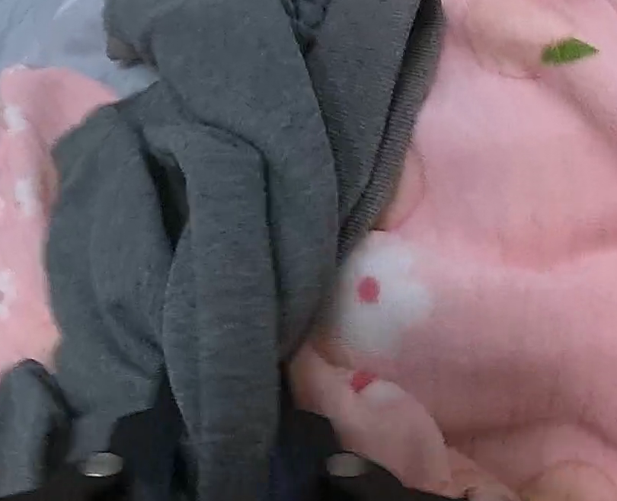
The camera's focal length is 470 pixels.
Depth estimate for the spot at [486, 46], please. [inches] -> About 5.4 inches.
how far away is the spot at [560, 271] from the camera in this shot
[inches] -> About 4.7 inches.
Pick the nearer of the spot at [20, 196] and the spot at [349, 346]. -> The spot at [349, 346].
What's the depth of the spot at [415, 355] in this frame? [inches] -> About 4.8 inches.
I'm wondering how far the spot at [486, 46] is from the spot at [20, 196]. [inches] -> About 9.6 inches.
